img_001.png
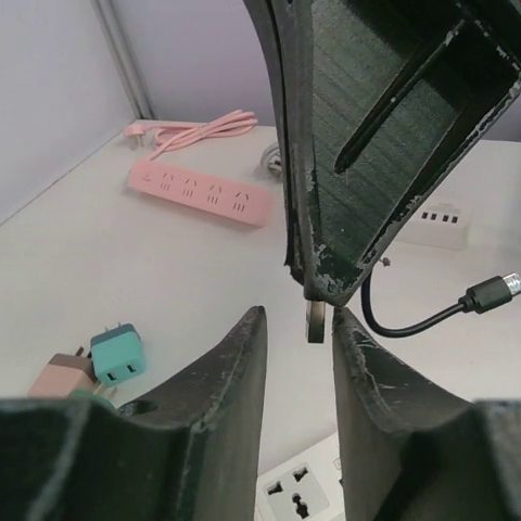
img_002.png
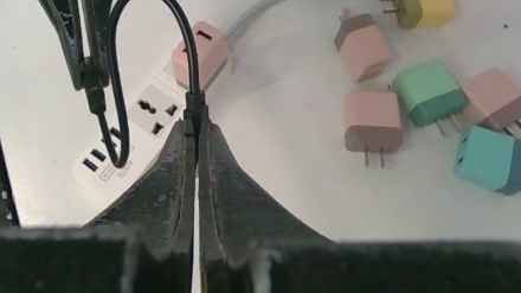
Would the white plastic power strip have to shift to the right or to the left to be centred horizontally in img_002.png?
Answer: right
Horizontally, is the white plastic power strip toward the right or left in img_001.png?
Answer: right
